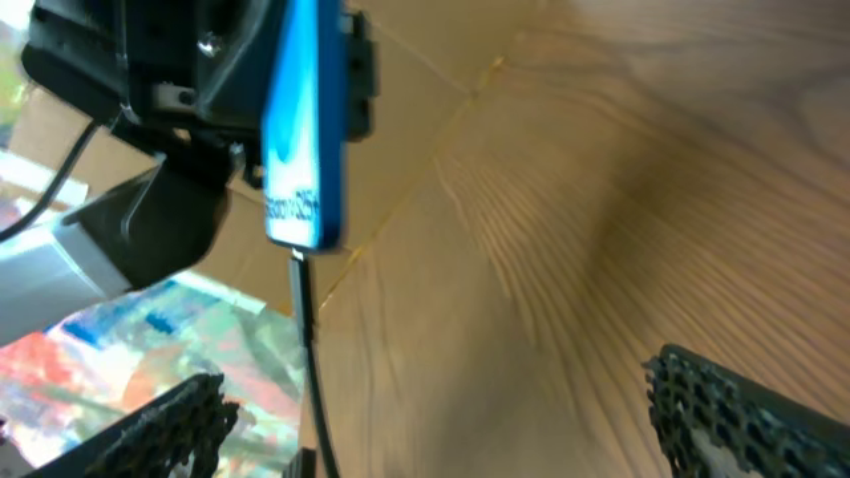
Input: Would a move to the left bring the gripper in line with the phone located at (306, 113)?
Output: Yes.
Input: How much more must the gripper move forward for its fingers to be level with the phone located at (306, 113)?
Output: 1.7 in more.
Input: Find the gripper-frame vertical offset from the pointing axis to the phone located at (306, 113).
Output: Move 2.1 in up.
